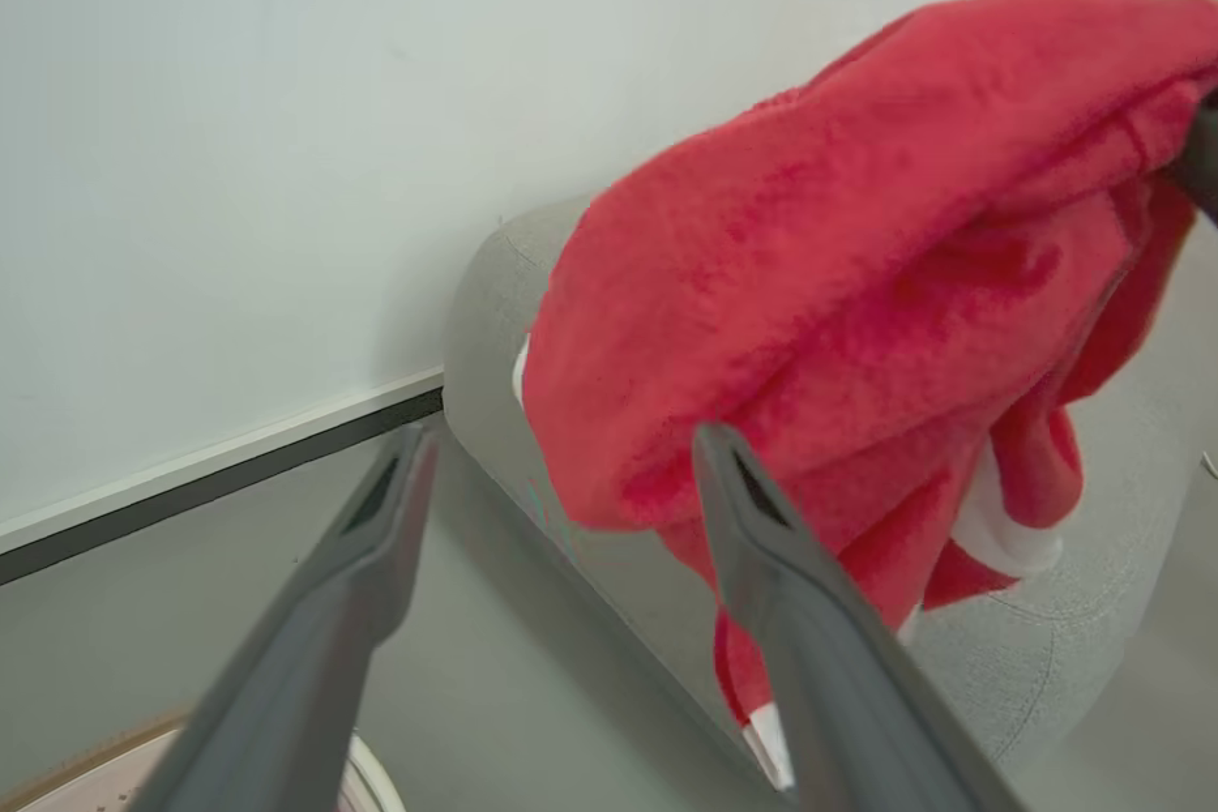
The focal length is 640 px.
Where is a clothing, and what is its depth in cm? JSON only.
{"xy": [858, 281], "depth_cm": 12.3}
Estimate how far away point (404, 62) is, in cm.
56.7
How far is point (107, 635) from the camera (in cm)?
57.0
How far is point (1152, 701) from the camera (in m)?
0.677
